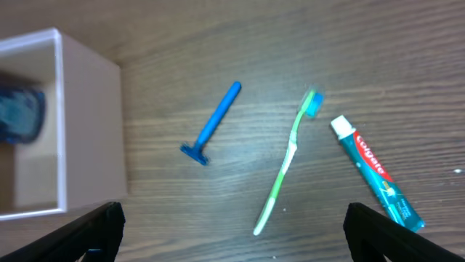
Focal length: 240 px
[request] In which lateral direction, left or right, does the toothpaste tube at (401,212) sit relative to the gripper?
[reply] Right.
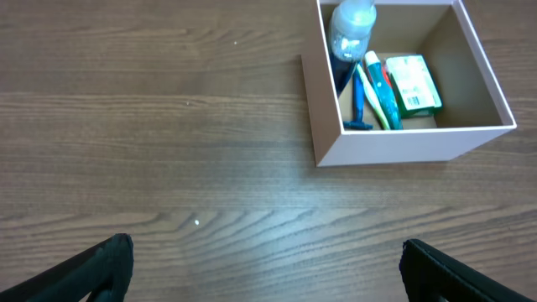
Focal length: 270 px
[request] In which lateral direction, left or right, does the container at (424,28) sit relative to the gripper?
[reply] Right.
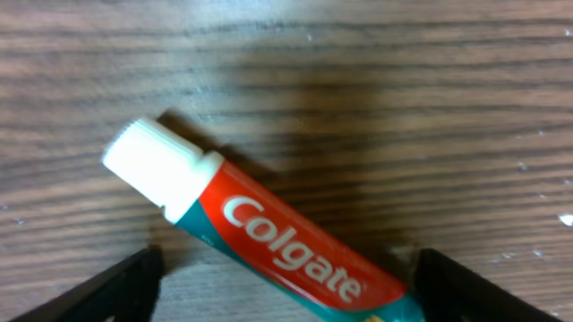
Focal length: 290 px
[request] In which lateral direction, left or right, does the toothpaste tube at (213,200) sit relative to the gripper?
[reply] Left.
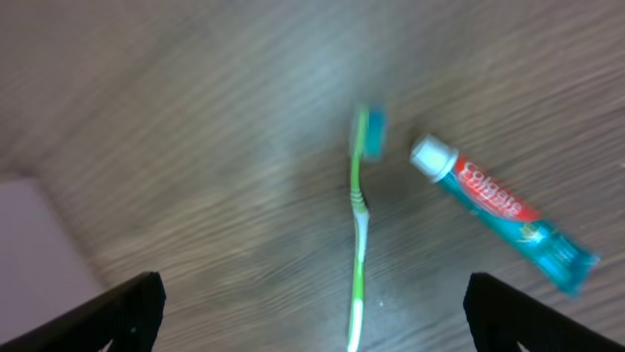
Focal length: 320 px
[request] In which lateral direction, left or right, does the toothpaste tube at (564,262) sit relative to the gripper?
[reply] Right.
